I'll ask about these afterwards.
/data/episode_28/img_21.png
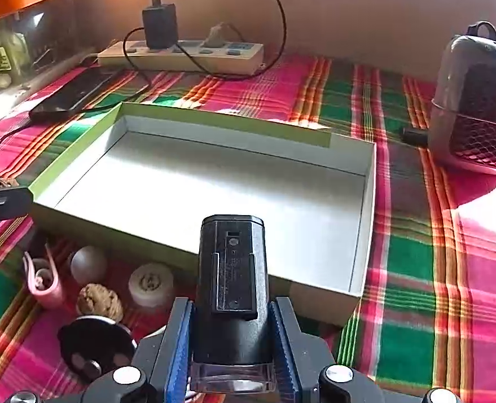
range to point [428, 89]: 45.3 cm
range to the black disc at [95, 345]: 15.4 cm
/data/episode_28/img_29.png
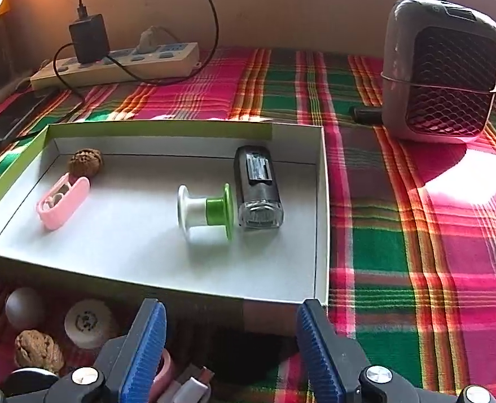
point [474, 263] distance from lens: 19.6 cm
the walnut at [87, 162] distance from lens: 24.9 cm
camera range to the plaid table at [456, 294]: 17.8 cm
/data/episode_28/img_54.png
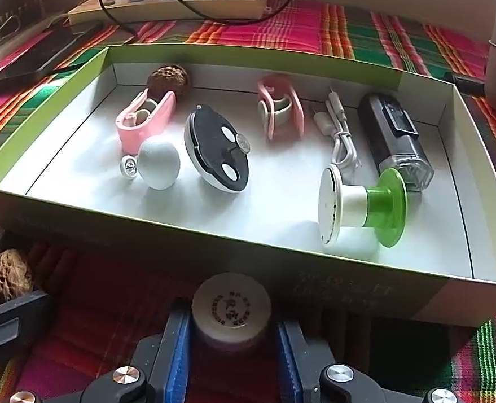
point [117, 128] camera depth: 17.8 cm
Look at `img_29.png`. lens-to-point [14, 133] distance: 33.0 cm
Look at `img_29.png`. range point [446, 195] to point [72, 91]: 46.6 cm
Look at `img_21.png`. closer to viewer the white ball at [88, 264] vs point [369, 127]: The white ball at [88, 264]
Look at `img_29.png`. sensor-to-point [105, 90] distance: 41.2 cm
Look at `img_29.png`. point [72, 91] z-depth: 42.6 cm
